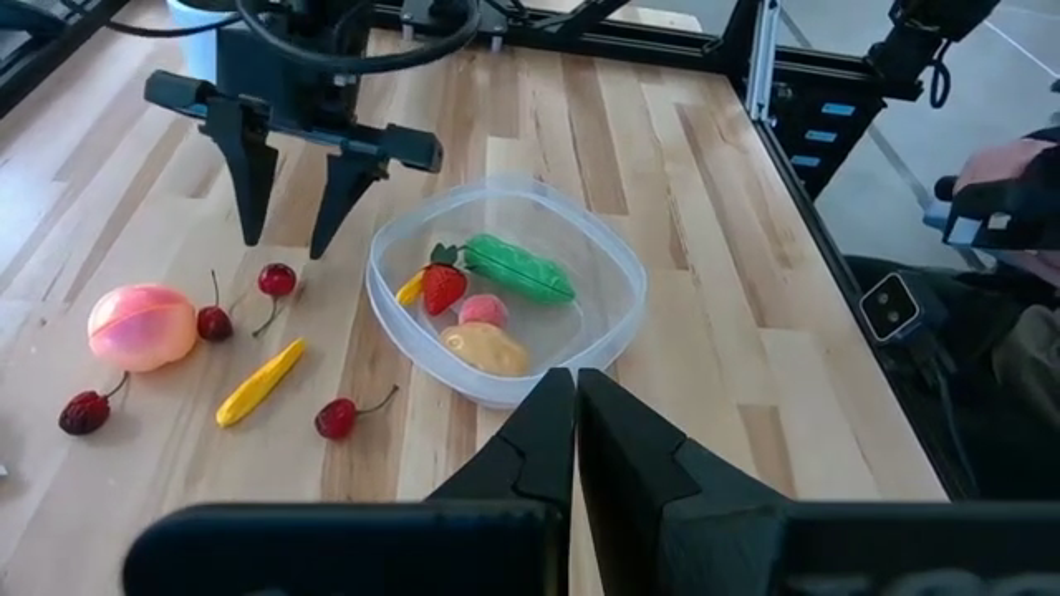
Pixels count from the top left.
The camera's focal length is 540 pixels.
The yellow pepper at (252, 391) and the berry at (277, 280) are 8.4 cm apart.
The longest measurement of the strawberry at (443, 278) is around 4.9 cm.
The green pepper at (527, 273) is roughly 3.2 cm across.
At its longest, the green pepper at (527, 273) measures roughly 9.0 cm.
